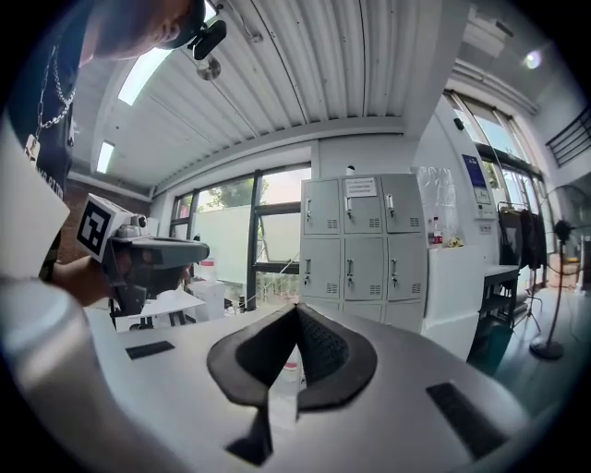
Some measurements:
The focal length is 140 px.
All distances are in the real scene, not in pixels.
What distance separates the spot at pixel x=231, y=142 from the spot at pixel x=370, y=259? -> 2.47 meters
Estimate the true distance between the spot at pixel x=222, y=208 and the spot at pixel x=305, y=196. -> 1.99 meters
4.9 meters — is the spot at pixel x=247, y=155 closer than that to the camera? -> yes
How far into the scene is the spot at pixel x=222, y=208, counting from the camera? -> 2.41 meters
